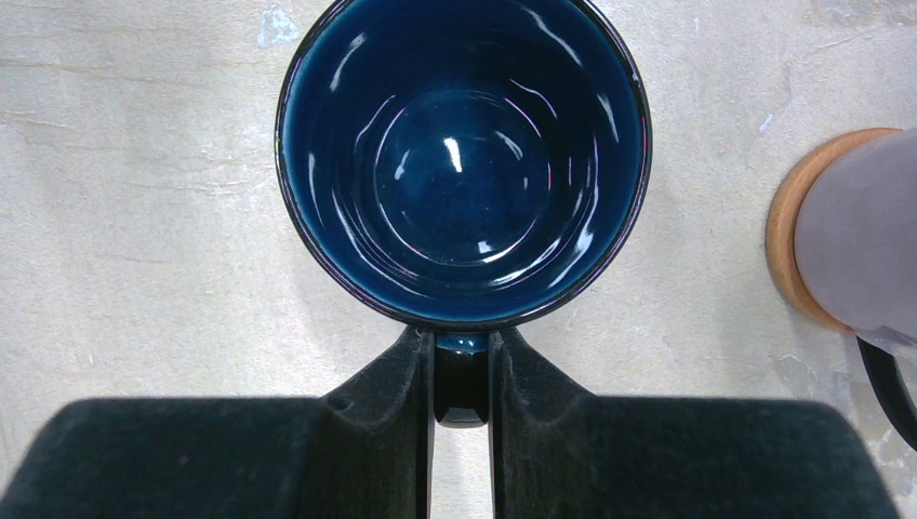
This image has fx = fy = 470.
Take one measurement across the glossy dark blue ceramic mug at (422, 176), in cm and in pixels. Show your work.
Physical size: about 8.9 cm
Edges: (279, 176), (647, 176)
Size in the image = 647 - 279 = 368 px
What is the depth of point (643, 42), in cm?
19.9
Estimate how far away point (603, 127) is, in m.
0.12
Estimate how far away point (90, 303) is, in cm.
20.3
